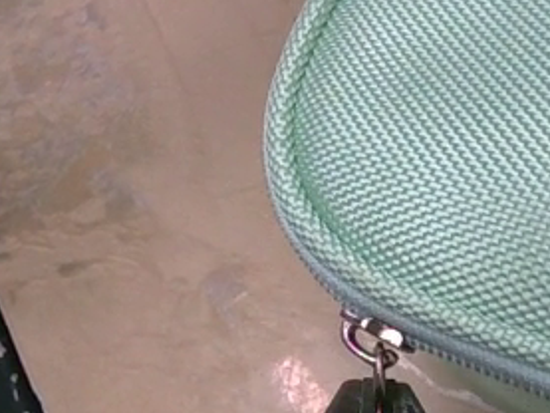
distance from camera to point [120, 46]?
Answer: 31.0 cm
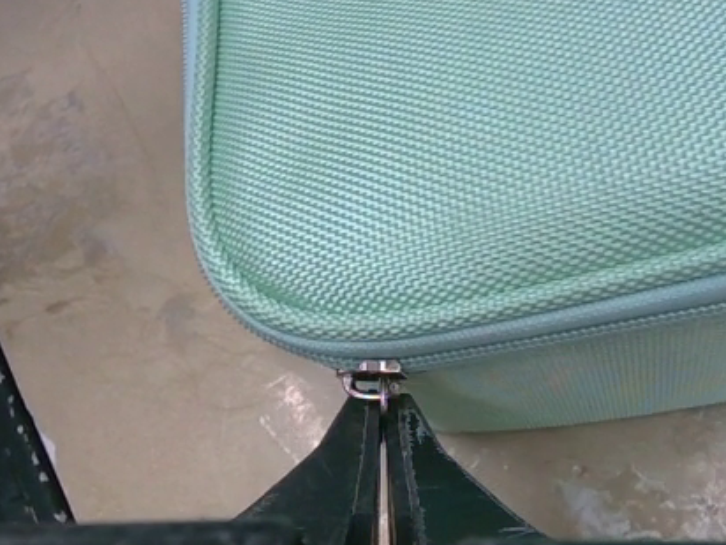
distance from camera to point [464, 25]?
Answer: 12.8 cm
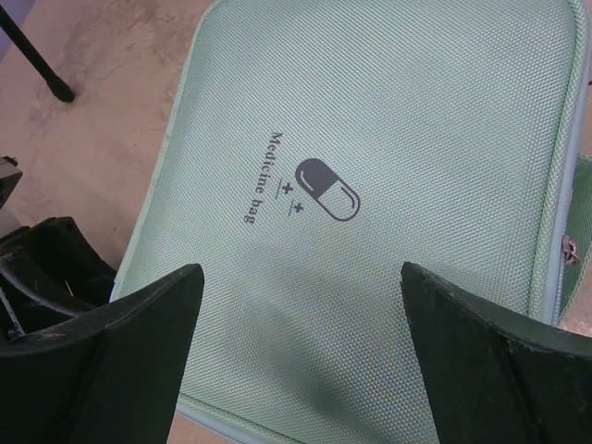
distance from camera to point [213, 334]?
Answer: 18.6 cm
